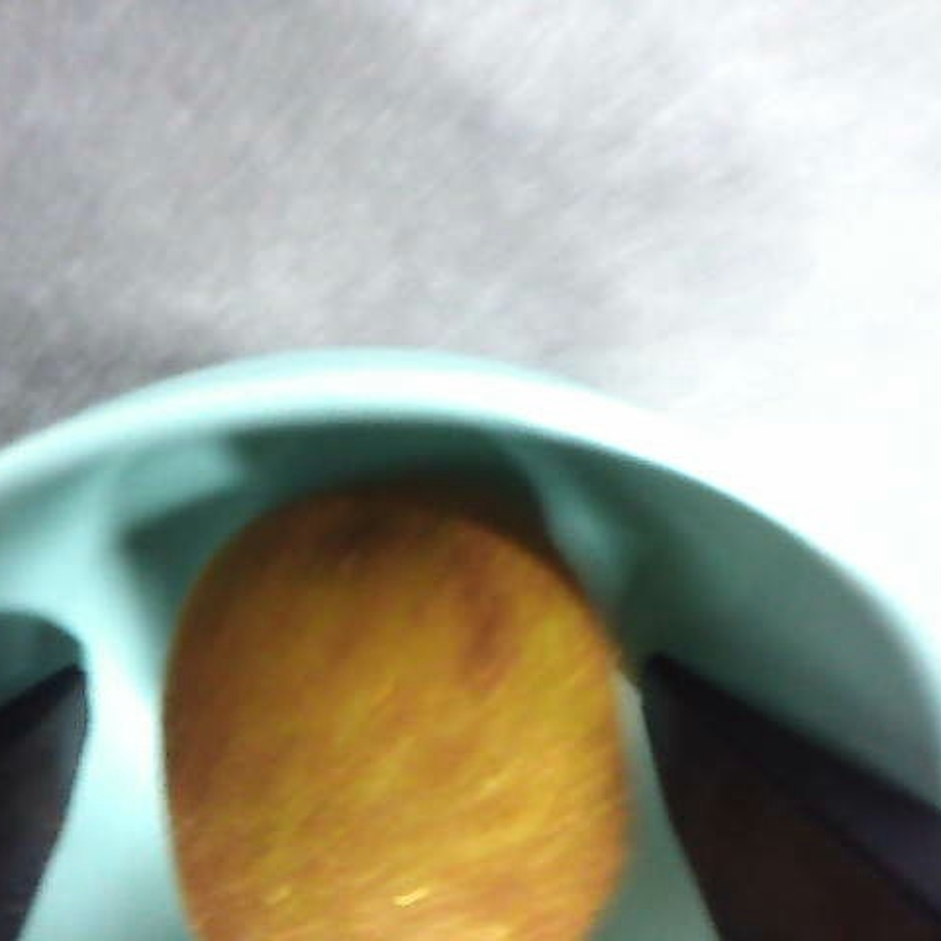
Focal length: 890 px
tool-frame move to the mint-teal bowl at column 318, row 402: Left: 0.5 centimetres / up: 5.1 centimetres / back: 3.5 centimetres
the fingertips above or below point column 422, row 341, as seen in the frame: Below
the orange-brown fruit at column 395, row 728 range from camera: 9.1 centimetres
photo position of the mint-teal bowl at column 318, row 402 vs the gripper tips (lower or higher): Higher
